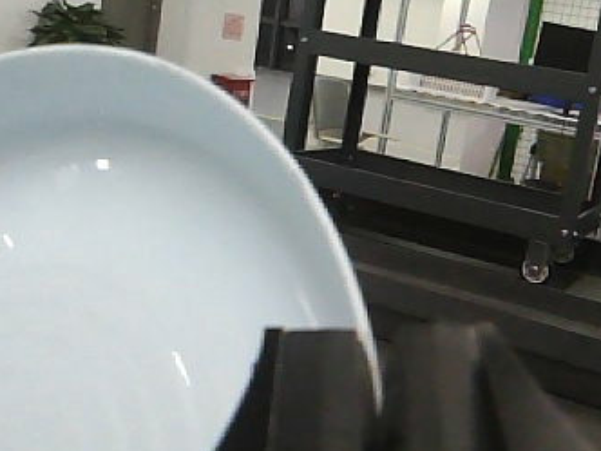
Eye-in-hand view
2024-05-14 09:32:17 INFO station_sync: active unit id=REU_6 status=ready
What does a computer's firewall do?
It monitors network traffic and blocks connections that its rules don't allow.
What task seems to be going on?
Picking up or moving a dish
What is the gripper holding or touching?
It appears to be gripping the rim of a pale round dish.
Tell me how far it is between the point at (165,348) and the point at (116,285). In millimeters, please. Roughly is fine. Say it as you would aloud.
Eighteen millimetres
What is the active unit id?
The active unit id is REU_6.
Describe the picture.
A pale, glossy round dish fills the left side up close, with dark gripper fingers at the bottom and a black metal frame on wheels in the room behind.
